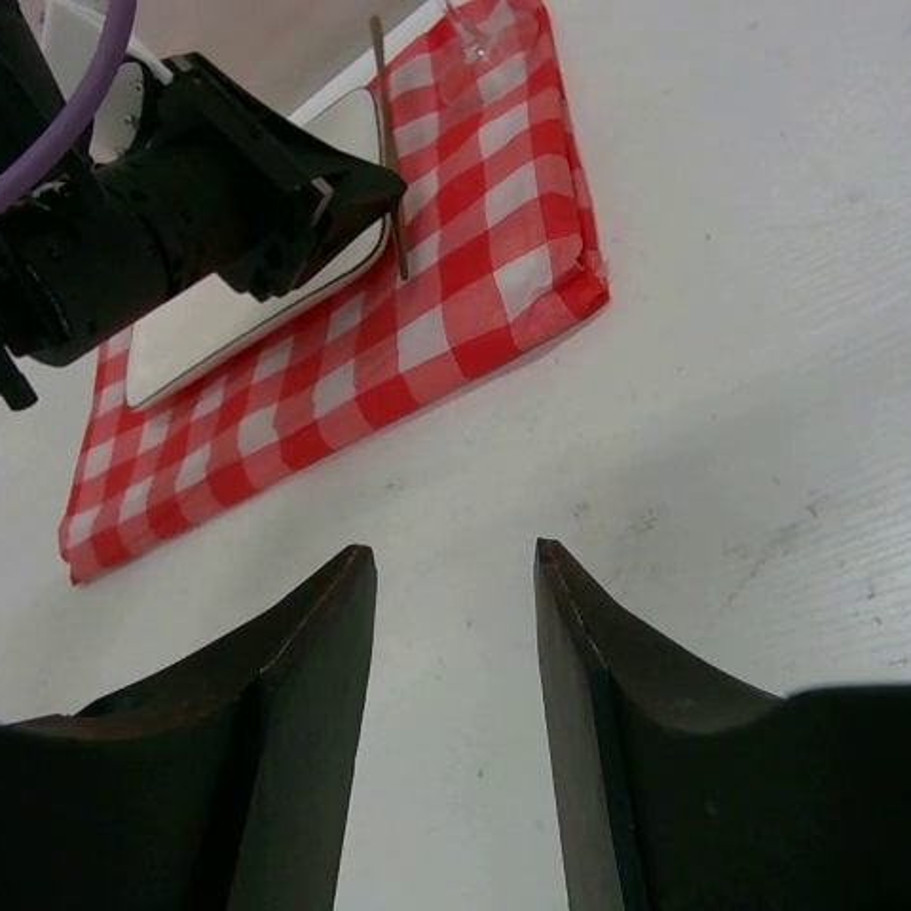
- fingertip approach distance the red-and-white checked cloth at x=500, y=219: 25.4 cm
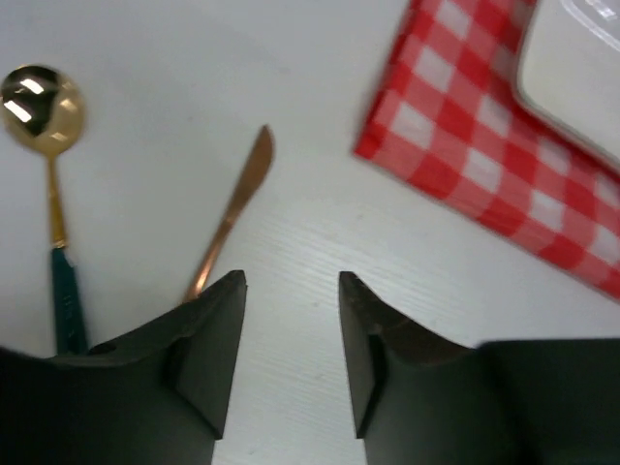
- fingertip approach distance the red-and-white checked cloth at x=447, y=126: 15.7 cm
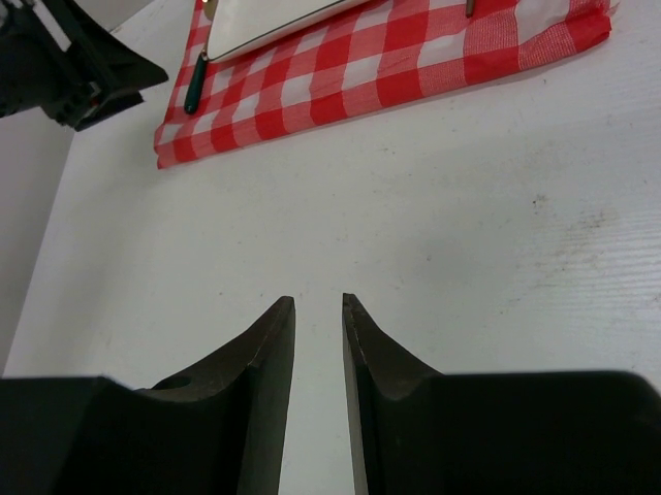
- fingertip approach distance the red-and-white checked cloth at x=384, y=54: 22.8 cm
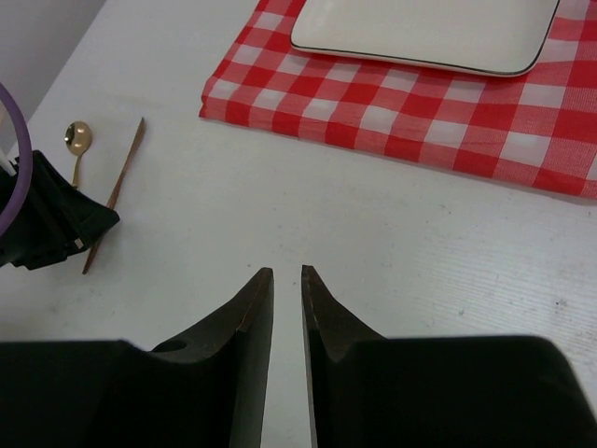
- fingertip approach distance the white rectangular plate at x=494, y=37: 28.3 cm
